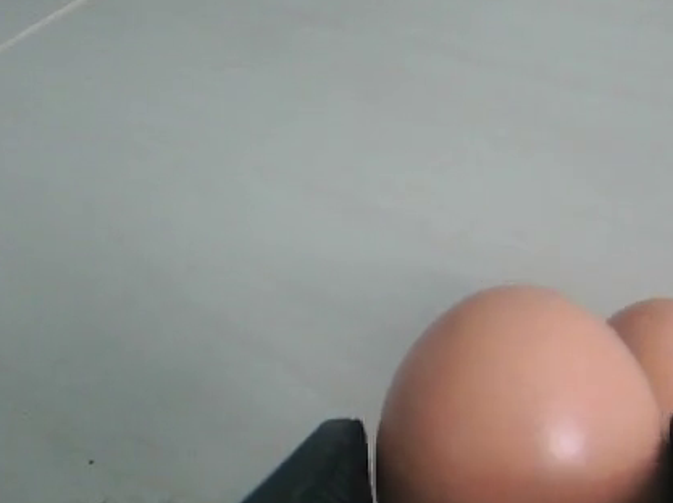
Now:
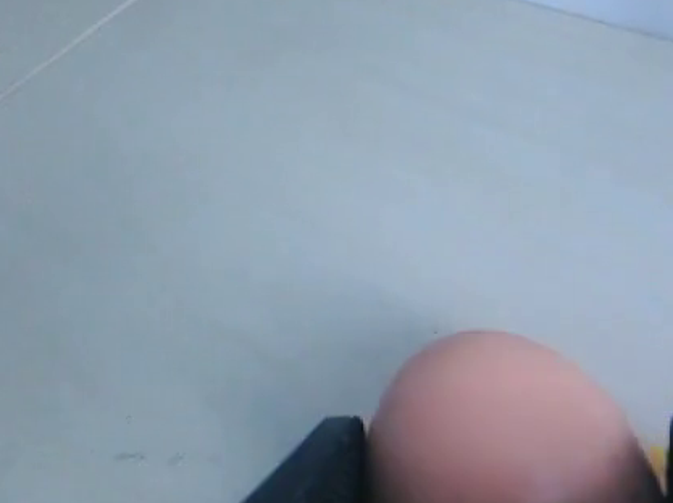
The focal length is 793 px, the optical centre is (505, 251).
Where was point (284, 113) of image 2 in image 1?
[295, 91]
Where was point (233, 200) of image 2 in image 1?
[231, 187]
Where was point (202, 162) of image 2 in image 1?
[188, 146]
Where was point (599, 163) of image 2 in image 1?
out of view
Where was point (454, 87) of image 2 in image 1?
[513, 55]
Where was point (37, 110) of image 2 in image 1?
out of view
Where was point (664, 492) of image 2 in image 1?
on the gripper
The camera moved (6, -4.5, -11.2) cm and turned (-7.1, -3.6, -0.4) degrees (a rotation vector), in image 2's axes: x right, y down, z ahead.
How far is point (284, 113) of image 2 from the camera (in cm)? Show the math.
In image 1: (295, 91)
Lens distortion: small
Without the rotation = (295, 91) rotated by (7.1, 3.6, 0.4) degrees = (343, -13)
Shift in y = -13 - 113 = -126 px
Pixels from centre = -13 - 251 = -264 px
Depth = (focal length * move down - pixels from centre * move ahead) / shift = (793 * (-4.5) - (-264) * (-11.2)) / (-126) = (-3568.5 - 2956.8) / (-126) = -6525.3 / (-126) = 51.8 cm
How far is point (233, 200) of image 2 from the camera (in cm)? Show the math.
In image 1: (231, 187)
Lens distortion: small
Without the rotation = (231, 187) rotated by (7.1, 3.6, 0.4) degrees = (282, 87)
Shift in y = 87 - 200 = -113 px
Pixels from centre = 87 - 251 = -164 px
Depth = (focal length * move down - pixels from centre * move ahead) / shift = (793 * (-4.5) - (-164) * (-11.2)) / (-113) = (-3568.5 - 1836.8) / (-113) = -5405.3 / (-113) = 47.8 cm
